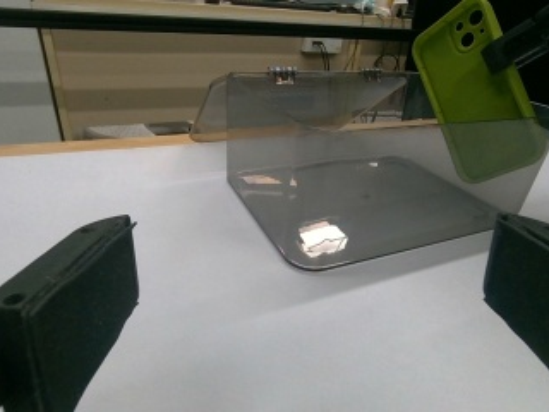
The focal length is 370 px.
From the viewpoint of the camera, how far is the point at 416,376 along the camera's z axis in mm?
183

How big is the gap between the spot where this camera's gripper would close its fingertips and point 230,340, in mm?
107

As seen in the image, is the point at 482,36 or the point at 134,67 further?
the point at 134,67

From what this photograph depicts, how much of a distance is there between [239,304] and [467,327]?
0.133 meters

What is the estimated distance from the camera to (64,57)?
3.957ft

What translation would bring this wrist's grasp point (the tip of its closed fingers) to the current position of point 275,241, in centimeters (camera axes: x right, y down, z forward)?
(-0.8, 1.7, 15.2)

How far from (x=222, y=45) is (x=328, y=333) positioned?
136.5 centimetres

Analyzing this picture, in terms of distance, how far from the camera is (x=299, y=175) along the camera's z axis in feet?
0.722

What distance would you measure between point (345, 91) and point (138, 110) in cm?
117.4

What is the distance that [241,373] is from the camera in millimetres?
178

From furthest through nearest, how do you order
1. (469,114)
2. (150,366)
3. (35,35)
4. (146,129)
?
(146,129)
(35,35)
(469,114)
(150,366)

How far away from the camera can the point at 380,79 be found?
0.394 metres

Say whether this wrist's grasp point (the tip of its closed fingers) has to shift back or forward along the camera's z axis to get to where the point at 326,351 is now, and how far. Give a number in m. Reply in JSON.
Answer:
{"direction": "forward", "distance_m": 0.079}

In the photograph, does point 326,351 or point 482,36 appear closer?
point 326,351

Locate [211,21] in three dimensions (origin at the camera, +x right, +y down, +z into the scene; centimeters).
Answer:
(-17.4, -51.3, 103.2)

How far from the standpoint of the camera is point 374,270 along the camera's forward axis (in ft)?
0.835

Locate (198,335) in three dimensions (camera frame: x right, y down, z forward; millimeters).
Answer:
(-40, 68, 195)

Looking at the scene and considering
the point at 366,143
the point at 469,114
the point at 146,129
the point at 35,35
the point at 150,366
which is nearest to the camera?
the point at 150,366

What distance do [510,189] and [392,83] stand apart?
17.2 centimetres

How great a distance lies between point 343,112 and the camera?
40.1 centimetres

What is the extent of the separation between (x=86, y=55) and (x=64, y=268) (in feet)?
4.574

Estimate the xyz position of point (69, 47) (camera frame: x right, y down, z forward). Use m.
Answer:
(-0.666, -0.516, 1.197)

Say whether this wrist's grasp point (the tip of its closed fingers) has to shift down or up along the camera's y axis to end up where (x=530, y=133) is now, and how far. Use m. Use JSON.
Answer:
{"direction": "up", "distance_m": 0.061}

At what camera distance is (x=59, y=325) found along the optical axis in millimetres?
65

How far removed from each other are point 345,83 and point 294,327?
0.268 meters

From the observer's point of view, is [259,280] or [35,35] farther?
[35,35]

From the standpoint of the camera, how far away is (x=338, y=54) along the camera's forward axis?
5.150ft
